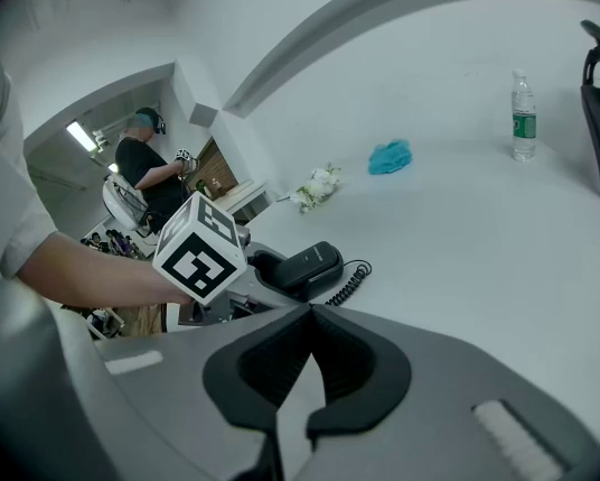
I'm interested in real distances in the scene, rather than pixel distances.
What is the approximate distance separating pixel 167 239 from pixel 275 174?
4.705 feet

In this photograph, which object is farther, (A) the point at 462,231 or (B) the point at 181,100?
(B) the point at 181,100

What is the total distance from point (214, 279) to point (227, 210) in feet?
3.666

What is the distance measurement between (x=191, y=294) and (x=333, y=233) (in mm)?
277

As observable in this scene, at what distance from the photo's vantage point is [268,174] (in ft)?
4.884

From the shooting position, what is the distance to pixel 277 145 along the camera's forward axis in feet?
3.964

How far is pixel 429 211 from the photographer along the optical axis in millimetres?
259

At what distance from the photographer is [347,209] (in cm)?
40.2

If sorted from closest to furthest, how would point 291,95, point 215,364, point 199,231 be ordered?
1. point 215,364
2. point 199,231
3. point 291,95

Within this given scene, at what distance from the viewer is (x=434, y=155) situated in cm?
40.9

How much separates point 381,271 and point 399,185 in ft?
0.896

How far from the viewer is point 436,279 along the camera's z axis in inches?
6.75

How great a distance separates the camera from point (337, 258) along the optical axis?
0.220 meters

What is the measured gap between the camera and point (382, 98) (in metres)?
0.564

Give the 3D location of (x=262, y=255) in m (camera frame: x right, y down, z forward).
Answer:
(-0.055, 0.022, 0.250)

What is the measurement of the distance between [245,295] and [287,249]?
0.220 meters

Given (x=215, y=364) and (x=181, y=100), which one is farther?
(x=181, y=100)

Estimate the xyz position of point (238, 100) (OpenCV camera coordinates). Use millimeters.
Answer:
(-524, -1127, 1095)

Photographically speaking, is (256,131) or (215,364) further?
(256,131)

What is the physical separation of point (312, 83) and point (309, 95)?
7.5 centimetres

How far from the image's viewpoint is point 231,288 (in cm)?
16.8

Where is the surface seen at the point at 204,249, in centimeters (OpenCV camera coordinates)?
(-8.2, 0.9, 13.6)

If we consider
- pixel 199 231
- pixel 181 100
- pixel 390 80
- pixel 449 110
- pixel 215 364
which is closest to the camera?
pixel 215 364
